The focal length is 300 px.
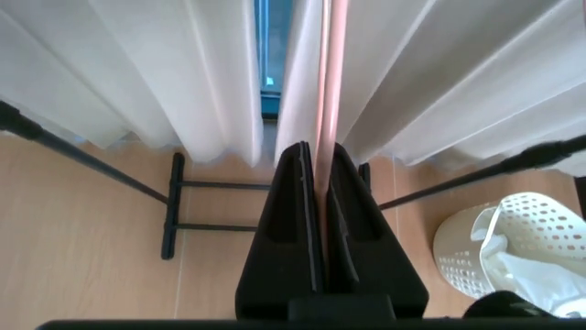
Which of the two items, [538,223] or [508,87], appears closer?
[508,87]

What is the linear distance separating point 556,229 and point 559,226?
0.014m

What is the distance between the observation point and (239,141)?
1019mm

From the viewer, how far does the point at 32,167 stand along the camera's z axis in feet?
3.637

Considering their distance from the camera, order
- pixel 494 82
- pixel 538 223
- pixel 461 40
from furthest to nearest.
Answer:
pixel 538 223, pixel 494 82, pixel 461 40

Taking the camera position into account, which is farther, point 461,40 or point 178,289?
point 178,289

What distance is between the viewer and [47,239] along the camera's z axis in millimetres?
1035

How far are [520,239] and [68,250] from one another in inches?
63.95

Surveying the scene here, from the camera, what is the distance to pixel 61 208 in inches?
42.21

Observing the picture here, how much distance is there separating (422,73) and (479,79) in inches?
4.89

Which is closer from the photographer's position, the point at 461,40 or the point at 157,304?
the point at 461,40

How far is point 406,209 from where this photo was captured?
119.0 centimetres

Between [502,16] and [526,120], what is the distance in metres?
0.425

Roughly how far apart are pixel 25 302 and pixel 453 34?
141.6 cm

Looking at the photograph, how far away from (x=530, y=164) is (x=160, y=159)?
44.89 inches

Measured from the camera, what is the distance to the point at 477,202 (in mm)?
1221

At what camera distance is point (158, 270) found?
1041 mm

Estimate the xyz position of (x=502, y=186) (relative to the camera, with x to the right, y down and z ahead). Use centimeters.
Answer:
(90.2, 9.1, 125.5)

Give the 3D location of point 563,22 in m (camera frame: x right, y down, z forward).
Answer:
(0.407, -0.213, 0.440)

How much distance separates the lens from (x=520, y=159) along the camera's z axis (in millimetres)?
432

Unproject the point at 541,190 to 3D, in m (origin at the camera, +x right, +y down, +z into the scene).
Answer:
(1.080, 0.108, 1.264)

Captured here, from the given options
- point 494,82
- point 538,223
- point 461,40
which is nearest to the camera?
point 461,40

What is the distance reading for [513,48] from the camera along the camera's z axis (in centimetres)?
51.3
